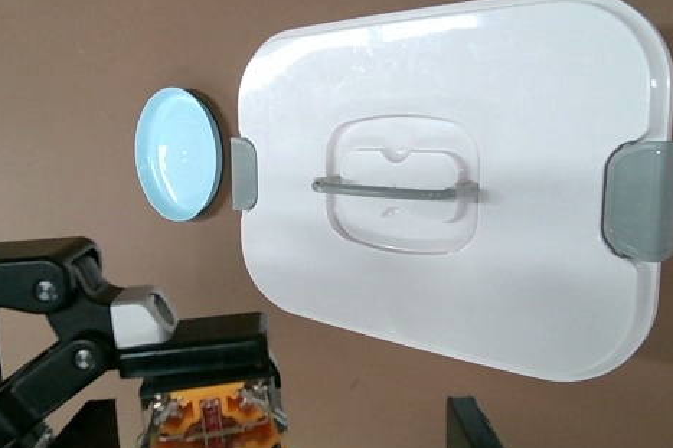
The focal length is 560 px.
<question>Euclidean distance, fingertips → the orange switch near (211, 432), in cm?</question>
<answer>2.8 centimeters</answer>
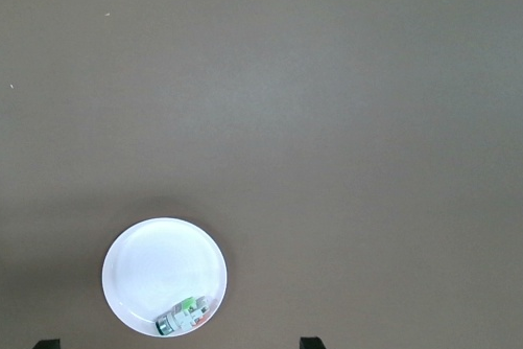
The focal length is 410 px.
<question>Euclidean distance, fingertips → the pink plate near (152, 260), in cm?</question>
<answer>44.8 centimeters</answer>
